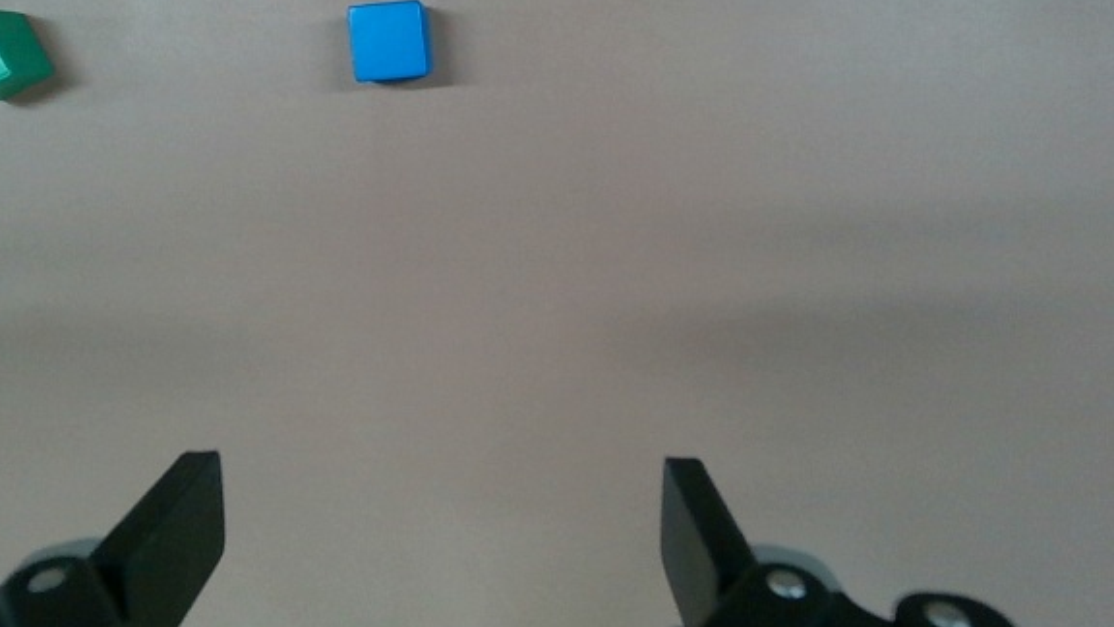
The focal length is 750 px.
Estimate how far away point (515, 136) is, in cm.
55.5
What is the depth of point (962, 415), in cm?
58.6
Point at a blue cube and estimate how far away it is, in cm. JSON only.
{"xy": [389, 33], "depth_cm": 49.0}
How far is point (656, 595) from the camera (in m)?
0.62
